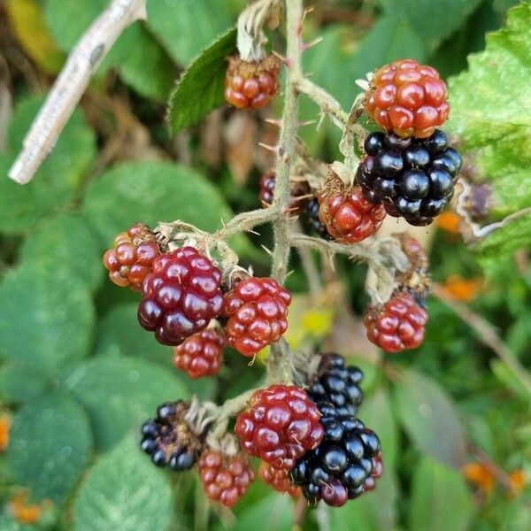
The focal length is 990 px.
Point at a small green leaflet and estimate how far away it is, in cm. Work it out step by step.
Location: (201, 84)
Endpoints: (173, 132), (234, 27)
Size in pixels = sqrt((234 - 173)**2 + (132 - 27)**2) = 121 px
Real size ~ 2.8 cm
Distance = focal length * real size / size in pixels = 990 * 2.8 / 121 = 22.9 cm
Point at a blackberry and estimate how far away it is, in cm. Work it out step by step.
Location: (409, 174)
Endpoints: (359, 165), (454, 184)
Size in pixels = sqrt((454 - 359)**2 + (184 - 165)**2) = 97 px
Real size ~ 1.8 cm
Distance = focal length * real size / size in pixels = 990 * 1.8 / 97 = 18.4 cm
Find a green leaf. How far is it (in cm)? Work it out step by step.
Location: (152, 197)
Endpoints: (85, 199), (221, 197)
Size in pixels = sqrt((221 - 85)**2 + (199 - 197)**2) = 136 px
Real size ~ 4.6 cm
Distance = focal length * real size / size in pixels = 990 * 4.6 / 136 = 33.5 cm
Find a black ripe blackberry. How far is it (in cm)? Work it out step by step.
Location: (337, 460)
Endpoints: (315, 503), (357, 419)
Size in pixels = sqrt((357 - 315)**2 + (503 - 419)**2) = 94 px
Real size ~ 1.9 cm
Distance = focal length * real size / size in pixels = 990 * 1.9 / 94 = 20.0 cm
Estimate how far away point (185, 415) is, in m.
0.220
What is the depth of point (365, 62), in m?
0.285
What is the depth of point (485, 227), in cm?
24.2
